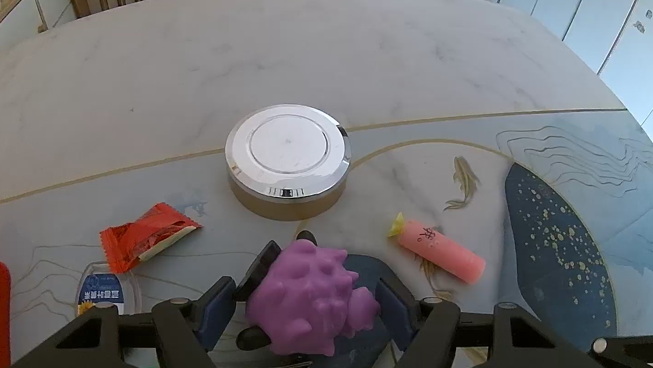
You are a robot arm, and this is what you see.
Suppose each object is pasted where the other one was. Is the blue-labelled packet seen at (101, 295) now to the left or right of the pink tube?
[a] right [b] left
[a] right

Claim one: the purple spiky toy sits left of the red wrapper. Claim two: the purple spiky toy sits right of the red wrapper. Which claim is true, the first claim or the second claim?
[a] the second claim [b] the first claim
[a] the second claim

In a left-right flipped copy of this picture, which side would the pink tube be on relative to the blue-labelled packet seen at (101, 295), right or left?
[a] left [b] right
[a] left

Does the red wrapper come after or before the image centre in a left-to-right scan?
[a] after [b] before
[b] before

Tearing strips off a print of this image starting at its bottom, which of the red wrapper or the blue-labelled packet seen at (101, 295) is torn away first?
[a] the blue-labelled packet [b] the red wrapper
[a] the blue-labelled packet

